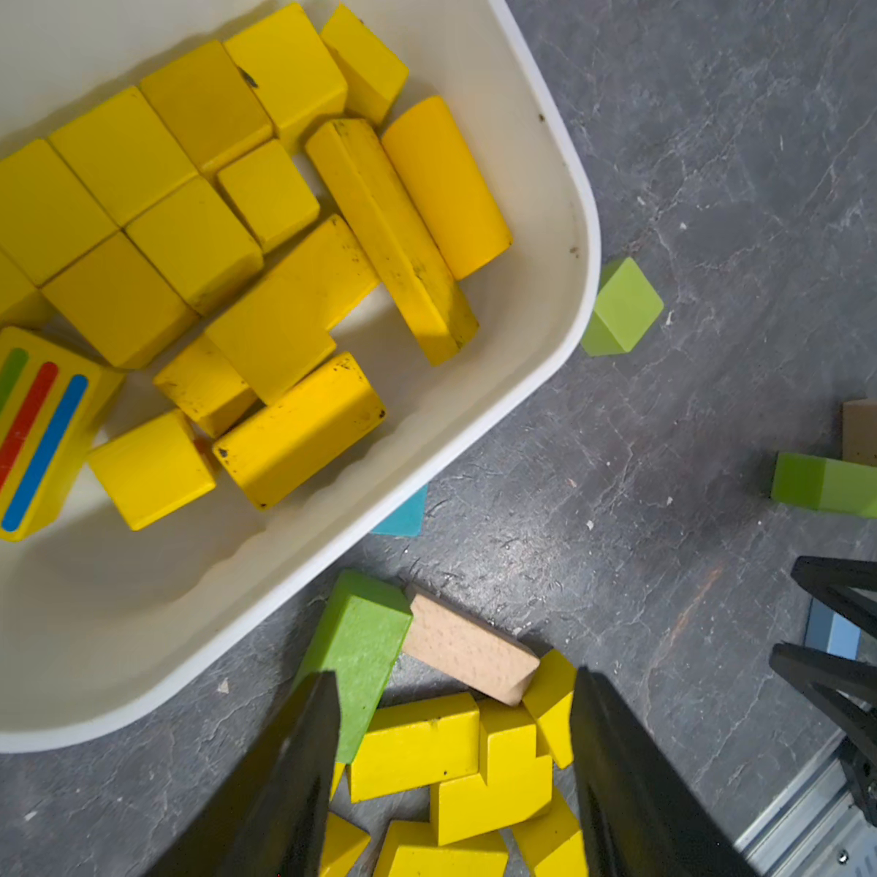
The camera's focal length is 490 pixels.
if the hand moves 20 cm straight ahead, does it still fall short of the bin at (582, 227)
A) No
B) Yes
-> A
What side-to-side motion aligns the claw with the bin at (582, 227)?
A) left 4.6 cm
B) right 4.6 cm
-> B
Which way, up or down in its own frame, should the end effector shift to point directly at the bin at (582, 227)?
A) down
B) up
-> B
